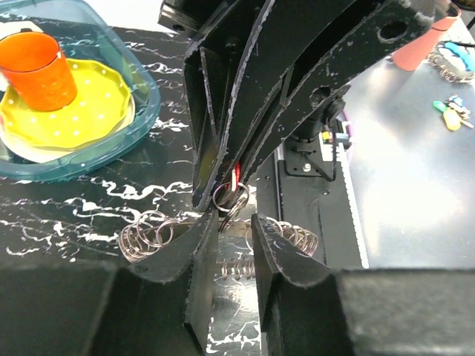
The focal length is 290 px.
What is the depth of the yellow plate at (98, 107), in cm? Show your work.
True span ≈ 19.1 cm
Opposite edges: (9, 132), (123, 80)
Apparent span = √((123 - 9)² + (132 - 80)²) = 125 px
Distance = focal length · true span / apparent span = 290 · 19.1 / 125 = 44.3 cm
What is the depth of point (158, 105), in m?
0.431
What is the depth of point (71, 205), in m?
0.424
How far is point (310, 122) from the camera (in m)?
0.484
